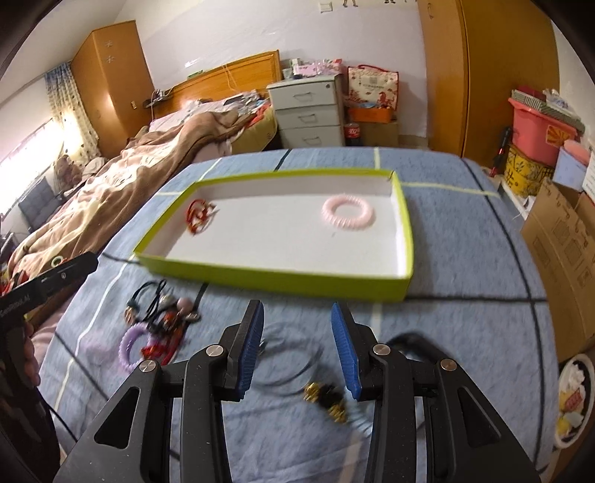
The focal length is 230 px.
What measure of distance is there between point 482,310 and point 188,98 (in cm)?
231.5

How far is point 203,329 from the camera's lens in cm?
17.1

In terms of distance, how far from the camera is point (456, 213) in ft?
0.687

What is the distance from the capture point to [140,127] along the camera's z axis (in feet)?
5.449

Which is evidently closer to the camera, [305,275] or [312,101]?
[305,275]

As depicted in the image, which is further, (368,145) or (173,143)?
(368,145)

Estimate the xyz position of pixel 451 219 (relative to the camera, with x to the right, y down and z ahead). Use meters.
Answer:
(0.168, -0.033, 0.205)

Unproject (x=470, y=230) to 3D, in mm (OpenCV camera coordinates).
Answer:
(183, -20, 188)

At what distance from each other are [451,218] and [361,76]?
57.17 inches

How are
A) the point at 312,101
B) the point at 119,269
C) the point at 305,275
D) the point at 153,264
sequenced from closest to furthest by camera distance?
the point at 305,275
the point at 153,264
the point at 119,269
the point at 312,101

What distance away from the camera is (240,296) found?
188 mm

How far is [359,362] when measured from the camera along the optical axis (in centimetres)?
7.2

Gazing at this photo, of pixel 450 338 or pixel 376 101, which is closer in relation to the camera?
pixel 450 338

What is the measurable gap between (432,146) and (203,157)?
139.8 cm

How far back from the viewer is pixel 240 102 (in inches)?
50.54

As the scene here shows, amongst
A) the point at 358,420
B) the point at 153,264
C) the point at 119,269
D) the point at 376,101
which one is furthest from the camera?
the point at 376,101

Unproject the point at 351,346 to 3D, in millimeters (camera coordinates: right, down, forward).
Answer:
(21, 37, 80)

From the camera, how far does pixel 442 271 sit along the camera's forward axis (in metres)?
0.167

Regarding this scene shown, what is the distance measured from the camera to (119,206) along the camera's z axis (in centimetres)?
56.9

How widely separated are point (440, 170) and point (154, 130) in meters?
2.117

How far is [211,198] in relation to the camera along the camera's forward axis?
0.317 metres

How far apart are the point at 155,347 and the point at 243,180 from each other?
22.6cm

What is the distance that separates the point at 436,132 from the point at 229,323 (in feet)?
4.916
